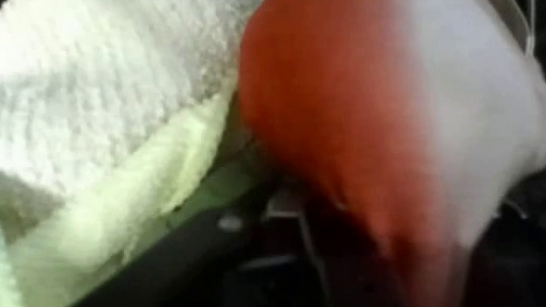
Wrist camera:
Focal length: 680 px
Based on this photo, what's the distance between the point at (378, 30) and the point at (27, 211), in centimeters? Reply in plain English.
Answer:
Estimated: 8.1 cm.
Looking at this photo, what's the depth of the point at (378, 30), in centimeters? Reply in plain English.
Answer:
That's 12.5 cm.
dist the point at (102, 295) to the point at (248, 223), in centimeters? Reply in plain English.
Answer:
Estimated: 3.2 cm.
